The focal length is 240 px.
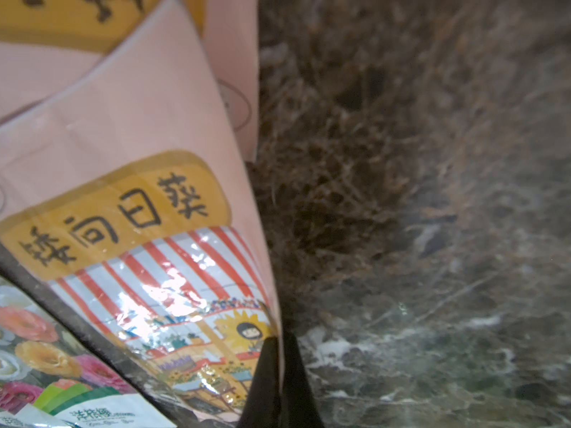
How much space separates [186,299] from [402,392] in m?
0.103

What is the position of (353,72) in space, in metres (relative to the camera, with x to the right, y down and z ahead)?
(0.014, -0.027, 0.049)

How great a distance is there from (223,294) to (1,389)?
0.668ft

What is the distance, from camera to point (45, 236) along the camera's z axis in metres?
0.075

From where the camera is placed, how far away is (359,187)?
0.061m

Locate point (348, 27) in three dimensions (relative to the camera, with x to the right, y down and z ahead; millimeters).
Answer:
(12, -33, 45)

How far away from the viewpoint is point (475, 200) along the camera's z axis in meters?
0.060

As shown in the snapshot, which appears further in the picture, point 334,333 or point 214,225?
point 334,333

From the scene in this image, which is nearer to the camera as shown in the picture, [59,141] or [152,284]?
[59,141]

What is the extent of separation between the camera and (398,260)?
0.237 feet

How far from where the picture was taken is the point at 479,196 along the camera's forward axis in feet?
0.194

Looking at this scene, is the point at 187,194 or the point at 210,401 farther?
the point at 210,401

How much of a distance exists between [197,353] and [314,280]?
66 millimetres

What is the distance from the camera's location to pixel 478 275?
7.2 centimetres

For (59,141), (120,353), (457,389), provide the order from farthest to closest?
(120,353) → (457,389) → (59,141)

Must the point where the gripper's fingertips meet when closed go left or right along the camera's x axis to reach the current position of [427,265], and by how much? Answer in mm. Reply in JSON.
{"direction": "right", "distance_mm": 44}

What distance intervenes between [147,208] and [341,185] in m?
0.053

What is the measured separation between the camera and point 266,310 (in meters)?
0.086

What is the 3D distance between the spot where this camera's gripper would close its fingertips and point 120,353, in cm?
9.4

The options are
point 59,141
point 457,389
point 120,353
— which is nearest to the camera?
point 59,141

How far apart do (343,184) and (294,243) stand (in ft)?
0.074

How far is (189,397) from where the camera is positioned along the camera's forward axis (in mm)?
138

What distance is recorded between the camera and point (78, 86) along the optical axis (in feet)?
0.168

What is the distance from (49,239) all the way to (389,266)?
0.354 ft

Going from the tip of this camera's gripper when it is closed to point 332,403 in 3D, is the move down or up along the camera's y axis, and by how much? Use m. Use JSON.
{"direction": "down", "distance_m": 0.040}

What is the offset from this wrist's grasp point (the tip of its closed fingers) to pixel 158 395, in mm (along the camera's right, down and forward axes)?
(-78, 57, 54)

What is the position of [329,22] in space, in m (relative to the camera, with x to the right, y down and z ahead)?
(0.008, -0.033, 0.045)
